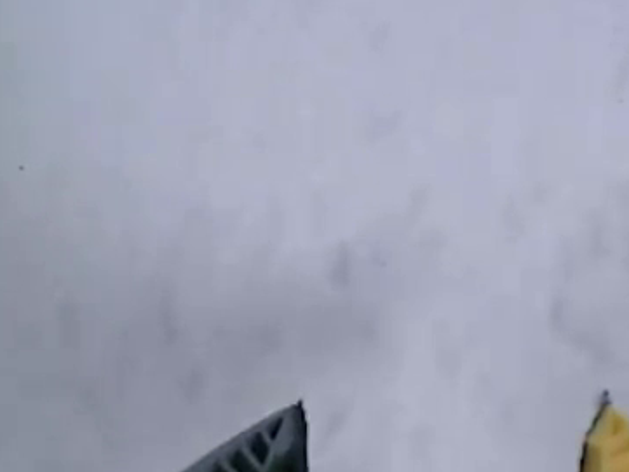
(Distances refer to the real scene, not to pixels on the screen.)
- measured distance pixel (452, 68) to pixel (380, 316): 0.06 m.
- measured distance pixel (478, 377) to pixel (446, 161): 0.05 m.
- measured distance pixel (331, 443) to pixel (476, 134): 0.08 m.
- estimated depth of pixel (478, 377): 0.17 m.
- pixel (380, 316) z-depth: 0.17 m.
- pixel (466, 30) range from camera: 0.20 m.
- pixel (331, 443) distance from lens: 0.17 m.
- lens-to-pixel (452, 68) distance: 0.19 m.
